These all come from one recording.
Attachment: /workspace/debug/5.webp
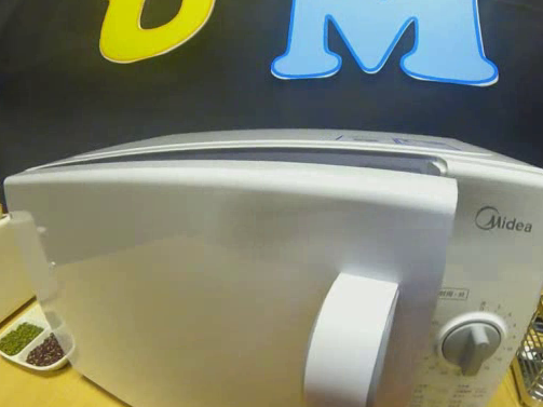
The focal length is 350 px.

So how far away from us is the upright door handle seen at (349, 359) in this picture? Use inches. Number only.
3.3
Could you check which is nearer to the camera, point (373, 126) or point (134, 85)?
point (373, 126)
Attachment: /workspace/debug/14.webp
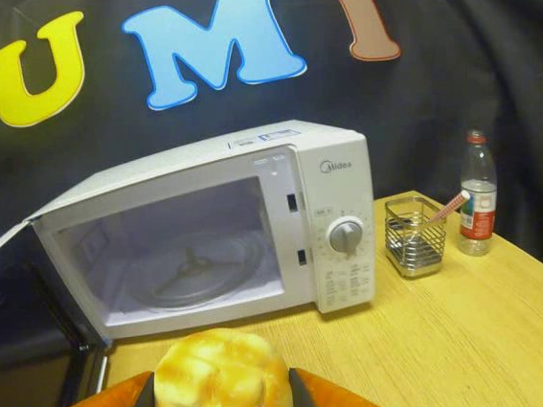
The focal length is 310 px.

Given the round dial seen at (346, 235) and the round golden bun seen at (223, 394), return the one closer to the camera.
round golden bun
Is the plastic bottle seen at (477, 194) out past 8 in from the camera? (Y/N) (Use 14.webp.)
Y
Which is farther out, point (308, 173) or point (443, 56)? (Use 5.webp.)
point (443, 56)
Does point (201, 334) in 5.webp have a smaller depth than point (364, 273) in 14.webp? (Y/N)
Y
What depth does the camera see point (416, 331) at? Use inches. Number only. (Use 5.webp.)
3.9
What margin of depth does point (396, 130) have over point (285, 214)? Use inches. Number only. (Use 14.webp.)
14.2
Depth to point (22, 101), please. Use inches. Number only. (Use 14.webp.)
21.2
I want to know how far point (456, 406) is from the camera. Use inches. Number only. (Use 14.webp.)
7.8
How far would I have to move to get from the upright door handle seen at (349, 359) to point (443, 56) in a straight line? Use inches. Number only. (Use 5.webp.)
21.1
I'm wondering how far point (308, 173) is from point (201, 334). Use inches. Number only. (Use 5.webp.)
3.7
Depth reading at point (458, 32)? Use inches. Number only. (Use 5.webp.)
17.1
